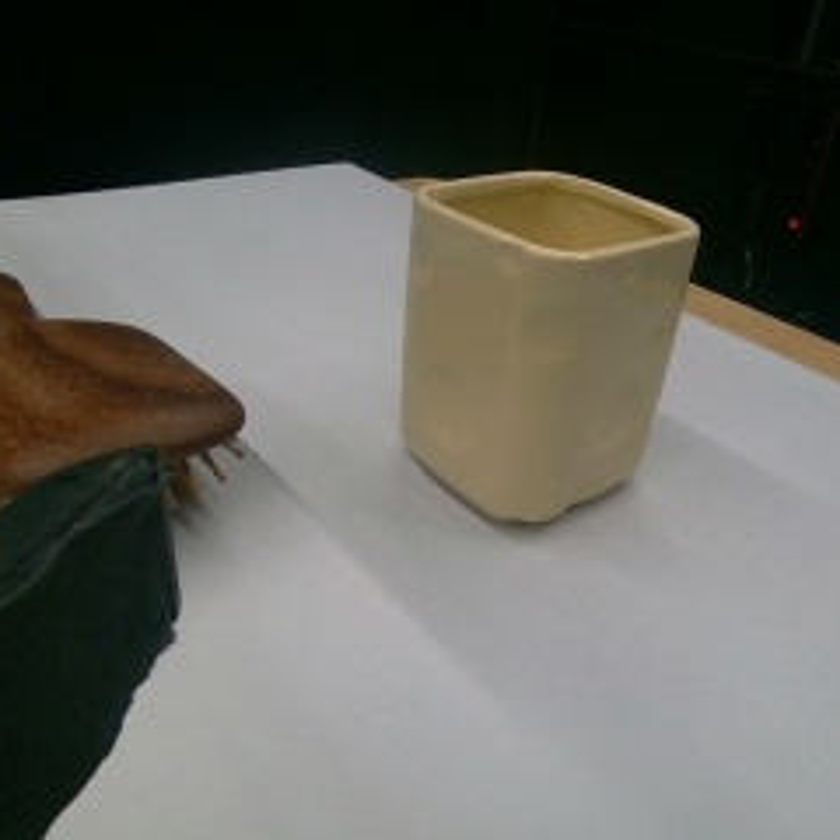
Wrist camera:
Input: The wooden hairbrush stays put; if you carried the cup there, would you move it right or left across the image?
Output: Left.
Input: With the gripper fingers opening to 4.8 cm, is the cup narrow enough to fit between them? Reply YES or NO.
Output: NO.
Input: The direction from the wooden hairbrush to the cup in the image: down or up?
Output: Up.
